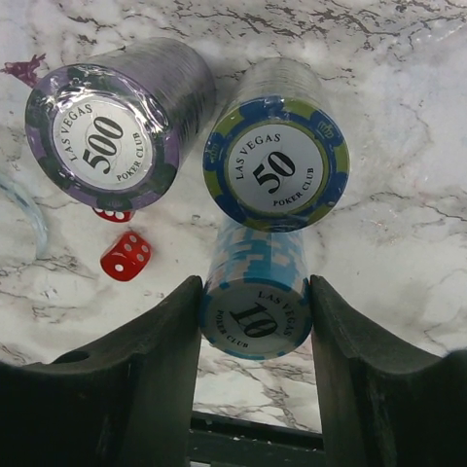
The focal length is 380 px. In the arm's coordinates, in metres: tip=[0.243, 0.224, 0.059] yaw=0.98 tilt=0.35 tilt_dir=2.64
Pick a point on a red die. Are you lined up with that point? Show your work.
Red die: at (127, 257)
Where the gripper would land: (259, 286)
Error right in the picture ~ -0.066 m
Error up in the picture ~ -0.008 m, ignoring height (the point only appears above the landing spot because of the viewpoint)
Picture right, in the arm's axes = (cos(yaw), sin(yaw)) = (cos(0.98), sin(0.98)) = (0.557, 0.830)
Picture up, in the arm's axes = (-sin(yaw), cos(yaw)) = (-0.830, 0.557)
Move = error right * picture right + error up * picture up = -0.066 * (0.557, 0.830) + (-0.008) * (-0.830, 0.557) = (-0.030, -0.059) m
Target = tip + move = (0.243, 0.224) + (-0.030, -0.059) = (0.213, 0.165) m
Distance to move = sqrt((-0.030)**2 + (-0.059)**2) = 0.066 m
Lined up (within 0.02 m)? 0.066 >= 0.02, so no
